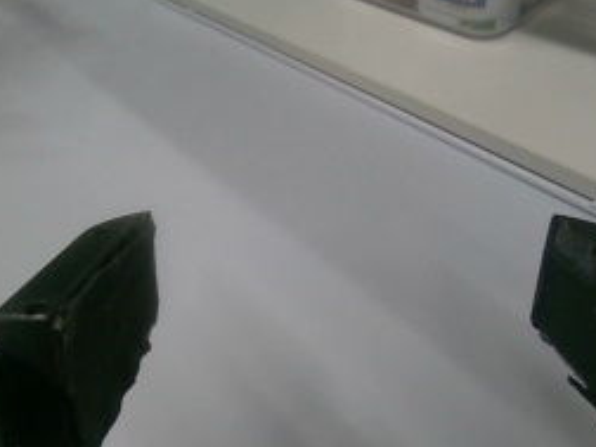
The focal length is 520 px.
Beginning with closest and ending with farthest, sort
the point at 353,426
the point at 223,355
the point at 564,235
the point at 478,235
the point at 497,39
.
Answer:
the point at 564,235 → the point at 353,426 → the point at 223,355 → the point at 478,235 → the point at 497,39

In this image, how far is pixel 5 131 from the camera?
0.924 ft

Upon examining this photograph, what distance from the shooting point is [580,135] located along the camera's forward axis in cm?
20.4

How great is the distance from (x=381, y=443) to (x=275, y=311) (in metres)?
0.06

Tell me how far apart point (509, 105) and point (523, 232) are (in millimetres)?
63

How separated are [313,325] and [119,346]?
10.7 cm

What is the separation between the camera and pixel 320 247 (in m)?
0.20

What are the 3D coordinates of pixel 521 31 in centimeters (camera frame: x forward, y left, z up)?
(26.2, -11.4, 9.8)

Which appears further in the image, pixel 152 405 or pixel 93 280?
pixel 152 405

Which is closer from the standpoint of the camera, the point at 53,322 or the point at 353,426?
the point at 53,322

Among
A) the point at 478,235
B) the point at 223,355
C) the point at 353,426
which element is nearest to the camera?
the point at 353,426

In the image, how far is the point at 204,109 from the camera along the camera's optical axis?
0.898 feet

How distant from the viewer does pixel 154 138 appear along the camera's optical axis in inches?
10.28

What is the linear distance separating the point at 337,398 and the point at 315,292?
0.04 meters

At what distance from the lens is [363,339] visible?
6.72 inches

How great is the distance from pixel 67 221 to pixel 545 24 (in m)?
0.25

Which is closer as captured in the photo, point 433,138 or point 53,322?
point 53,322

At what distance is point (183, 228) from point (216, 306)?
4.4cm

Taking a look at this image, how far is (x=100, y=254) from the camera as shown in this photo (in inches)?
2.99

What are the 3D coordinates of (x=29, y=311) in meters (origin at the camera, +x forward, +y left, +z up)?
(0.063, 0.033, -0.011)

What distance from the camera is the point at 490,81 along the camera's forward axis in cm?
23.6

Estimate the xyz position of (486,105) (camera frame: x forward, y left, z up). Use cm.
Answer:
(22.5, -8.2, 5.2)

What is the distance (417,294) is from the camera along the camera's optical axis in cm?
18.0
